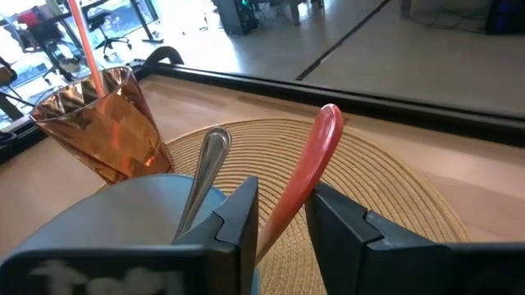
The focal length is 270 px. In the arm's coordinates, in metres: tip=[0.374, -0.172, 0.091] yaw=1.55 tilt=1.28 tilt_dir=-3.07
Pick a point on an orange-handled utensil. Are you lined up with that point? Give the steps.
Orange-handled utensil: at (316, 152)
Going straight down, the gripper lands: below the picture
Gap right in the picture ≈ 0.014 m
Gap up in the picture ≈ -0.003 m
Picture right, in the arm's axes = (cos(yaw), sin(yaw)) = (cos(1.55), sin(1.55)) = (0.021, 1.000)
Picture up, in the arm's axes = (-sin(yaw), cos(yaw)) = (-1.000, 0.021)
Move = gap right · picture right + gap up · picture up = 0.014 · (0.021, 1.000) + (-0.003) · (-1.000, 0.021) = (0.003, 0.014) m
New position = tip + move = (0.374, -0.172) + (0.003, 0.014) = (0.377, -0.158) m
Length of the move = √(0.003² + 0.014²) = 0.014 m
Lined up (within 0.02 m)? 0.014 < 0.02, so yes
